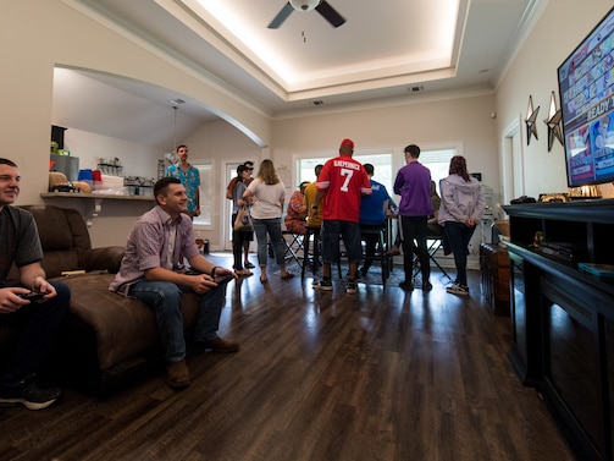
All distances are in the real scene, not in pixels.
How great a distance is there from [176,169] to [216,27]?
6.19ft

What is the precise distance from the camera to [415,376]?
1713mm

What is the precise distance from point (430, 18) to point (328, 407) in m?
4.81

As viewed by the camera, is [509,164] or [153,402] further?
[509,164]

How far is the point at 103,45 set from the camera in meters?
3.12

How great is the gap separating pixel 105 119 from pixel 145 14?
3.27m

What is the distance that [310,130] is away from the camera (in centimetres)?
674

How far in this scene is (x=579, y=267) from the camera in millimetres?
1045

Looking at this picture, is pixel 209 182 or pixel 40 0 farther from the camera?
pixel 209 182

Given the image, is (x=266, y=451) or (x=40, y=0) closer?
(x=266, y=451)

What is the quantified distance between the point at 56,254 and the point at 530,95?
490cm

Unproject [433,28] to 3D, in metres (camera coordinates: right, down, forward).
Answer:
(1.71, -2.76, 4.52)

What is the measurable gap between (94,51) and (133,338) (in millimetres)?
3077

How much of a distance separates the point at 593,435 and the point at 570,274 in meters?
0.49

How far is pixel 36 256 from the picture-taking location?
1465 millimetres

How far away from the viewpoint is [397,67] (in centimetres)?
545

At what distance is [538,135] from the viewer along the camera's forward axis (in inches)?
138

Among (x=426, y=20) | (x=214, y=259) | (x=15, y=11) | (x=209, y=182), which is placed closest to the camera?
(x=15, y=11)

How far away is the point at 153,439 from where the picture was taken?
3.74 feet

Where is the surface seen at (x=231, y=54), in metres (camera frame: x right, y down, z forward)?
(-1.08, -2.47, 4.39)

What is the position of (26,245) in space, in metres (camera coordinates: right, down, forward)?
(-1.37, 0.07, 1.44)

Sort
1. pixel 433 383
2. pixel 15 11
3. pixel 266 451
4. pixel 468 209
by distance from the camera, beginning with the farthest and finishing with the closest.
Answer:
pixel 468 209 → pixel 15 11 → pixel 433 383 → pixel 266 451

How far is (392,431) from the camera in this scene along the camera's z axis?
4.16 feet
